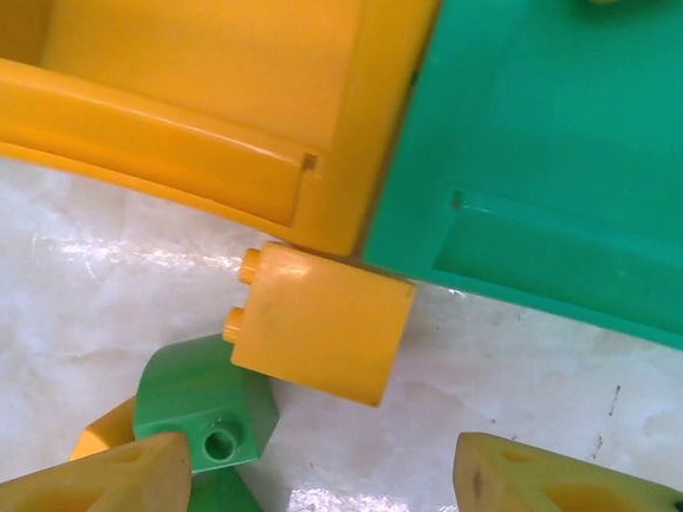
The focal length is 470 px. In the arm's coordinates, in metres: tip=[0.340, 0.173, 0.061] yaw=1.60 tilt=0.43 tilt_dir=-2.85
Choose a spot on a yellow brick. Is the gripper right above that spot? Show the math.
Yellow brick: at (319, 323)
Where the gripper would land: (340, 386)
Error right in the picture ≈ -0.002 m
Error up in the picture ≈ 0.025 m
Picture right, in the arm's axes = (cos(yaw), sin(yaw)) = (cos(1.60), sin(1.60)) = (-0.029, 1.000)
Picture up, in the arm's axes = (-sin(yaw), cos(yaw)) = (-1.000, -0.029)
Move = error right · picture right + error up · picture up = -0.002 · (-0.029, 1.000) + 0.025 · (-1.000, -0.029) = (-0.025, -0.003) m
Goal = tip + move = (0.340, 0.173) + (-0.025, -0.003) = (0.315, 0.170) m
Length of the move = √((-0.025)² + (-0.003)²) = 0.025 m
Lined up (within 0.02 m)? 0.025 ≥ 0.02, so no
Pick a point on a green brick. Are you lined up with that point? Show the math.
Green brick: at (203, 406)
Where the gripper would land: (340, 386)
Error right in the picture ≈ -0.033 m
Error up in the picture ≈ 0.003 m
Picture right, in the arm's axes = (cos(yaw), sin(yaw)) = (cos(1.60), sin(1.60)) = (-0.029, 1.000)
Picture up, in the arm's axes = (-sin(yaw), cos(yaw)) = (-1.000, -0.029)
Move = error right · picture right + error up · picture up = -0.033 · (-0.029, 1.000) + 0.003 · (-1.000, -0.029) = (-0.002, -0.033) m
Goal = tip + move = (0.340, 0.173) + (-0.002, -0.033) = (0.338, 0.140) m
Length of the move = √((-0.002)² + (-0.033)²) = 0.033 m
Lined up (within 0.02 m)? 0.033 ≥ 0.02, so no
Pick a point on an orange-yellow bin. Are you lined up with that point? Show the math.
Orange-yellow bin: at (177, 86)
Where the gripper would land: (340, 386)
Error right in the picture ≈ -0.047 m
Error up in the picture ≈ 0.092 m
Picture right, in the arm's axes = (cos(yaw), sin(yaw)) = (cos(1.60), sin(1.60)) = (-0.029, 1.000)
Picture up, in the arm's axes = (-sin(yaw), cos(yaw)) = (-1.000, -0.029)
Move = error right · picture right + error up · picture up = -0.047 · (-0.029, 1.000) + 0.092 · (-1.000, -0.029) = (-0.091, -0.050) m
Goal = tip + move = (0.340, 0.173) + (-0.091, -0.050) = (0.249, 0.123) m
Length of the move = √((-0.091)² + (-0.050)²) = 0.104 m
Lined up (within 0.02 m)? 0.104 ≥ 0.02, so no
